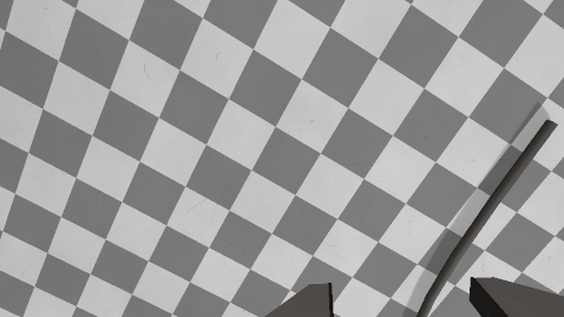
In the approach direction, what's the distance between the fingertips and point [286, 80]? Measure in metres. 0.075 m
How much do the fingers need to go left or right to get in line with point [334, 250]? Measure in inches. Left by 0.8 in
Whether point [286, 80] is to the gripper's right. No
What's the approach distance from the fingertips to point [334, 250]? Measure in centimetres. 8.2 cm
